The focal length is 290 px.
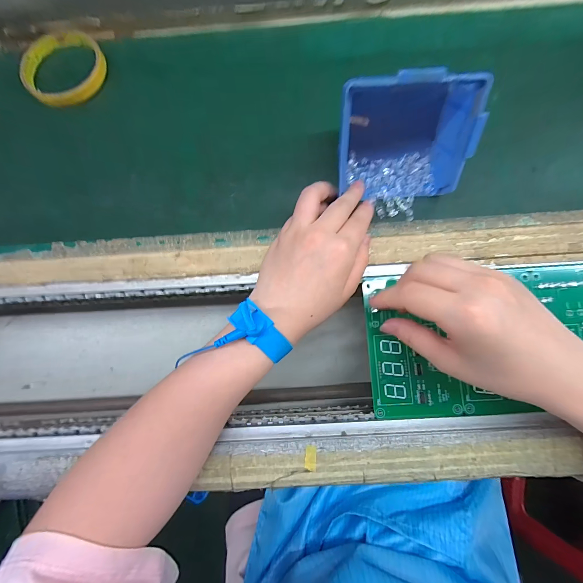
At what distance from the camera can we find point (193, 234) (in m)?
0.266

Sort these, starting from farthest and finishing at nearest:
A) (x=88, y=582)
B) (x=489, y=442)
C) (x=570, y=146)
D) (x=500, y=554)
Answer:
(x=500, y=554), (x=570, y=146), (x=489, y=442), (x=88, y=582)

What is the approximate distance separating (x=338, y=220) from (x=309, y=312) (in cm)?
7.8

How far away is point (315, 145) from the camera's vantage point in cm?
28.5

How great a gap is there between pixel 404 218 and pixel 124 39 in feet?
1.158

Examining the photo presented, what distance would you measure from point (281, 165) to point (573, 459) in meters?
0.358

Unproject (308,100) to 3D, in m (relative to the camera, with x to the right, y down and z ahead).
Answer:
(0.018, -0.195, 0.292)

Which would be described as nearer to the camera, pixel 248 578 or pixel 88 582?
pixel 88 582

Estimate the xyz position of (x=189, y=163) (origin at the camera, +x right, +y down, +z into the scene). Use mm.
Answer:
(-101, -127, 285)

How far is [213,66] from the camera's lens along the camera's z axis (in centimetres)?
30.1

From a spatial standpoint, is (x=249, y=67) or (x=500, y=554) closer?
(x=249, y=67)

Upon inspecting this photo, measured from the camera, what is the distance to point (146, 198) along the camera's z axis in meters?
0.279

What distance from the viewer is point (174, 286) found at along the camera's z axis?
0.273 meters

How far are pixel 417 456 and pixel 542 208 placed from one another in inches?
9.91

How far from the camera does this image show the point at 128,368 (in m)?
0.371

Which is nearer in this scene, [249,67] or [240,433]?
[240,433]

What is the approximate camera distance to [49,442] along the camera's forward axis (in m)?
0.256

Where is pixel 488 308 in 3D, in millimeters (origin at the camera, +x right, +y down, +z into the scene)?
(114, 10, 167)

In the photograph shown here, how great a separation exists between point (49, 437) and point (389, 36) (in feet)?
1.686

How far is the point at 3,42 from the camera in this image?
30.8 cm

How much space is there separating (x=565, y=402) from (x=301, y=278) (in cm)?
18.0

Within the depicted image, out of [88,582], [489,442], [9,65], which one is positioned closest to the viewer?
[88,582]

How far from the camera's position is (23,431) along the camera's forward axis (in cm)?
26.3
